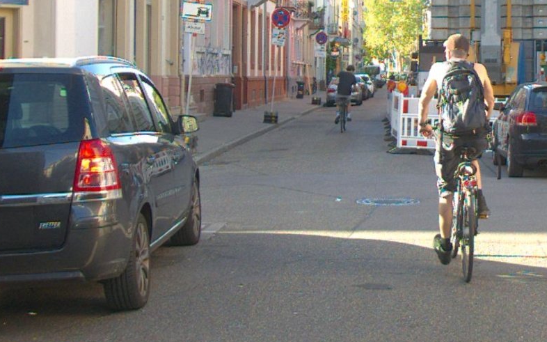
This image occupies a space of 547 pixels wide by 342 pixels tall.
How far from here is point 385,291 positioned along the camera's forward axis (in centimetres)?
797

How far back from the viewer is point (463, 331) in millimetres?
6856

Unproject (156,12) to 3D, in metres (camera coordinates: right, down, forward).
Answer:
(-2.92, -3.78, 28.50)

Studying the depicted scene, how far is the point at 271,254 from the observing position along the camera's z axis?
9.71 metres

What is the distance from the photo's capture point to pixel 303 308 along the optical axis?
24.4 ft

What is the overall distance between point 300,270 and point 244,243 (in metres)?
1.43

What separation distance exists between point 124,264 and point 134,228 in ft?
0.72

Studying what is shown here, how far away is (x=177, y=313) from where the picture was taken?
7.45 m

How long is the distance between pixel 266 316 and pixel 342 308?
0.49 m

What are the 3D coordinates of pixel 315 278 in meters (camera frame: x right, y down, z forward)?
(0.32, 0.77, 8.53)

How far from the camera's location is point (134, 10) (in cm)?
2557

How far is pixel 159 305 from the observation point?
24.2 feet

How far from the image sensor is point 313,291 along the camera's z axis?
26.6 feet

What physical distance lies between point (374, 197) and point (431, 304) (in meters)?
6.74

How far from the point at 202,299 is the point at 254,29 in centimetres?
4028

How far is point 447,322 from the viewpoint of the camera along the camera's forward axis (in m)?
7.28

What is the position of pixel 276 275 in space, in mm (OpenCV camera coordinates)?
(31, 757, 8740)
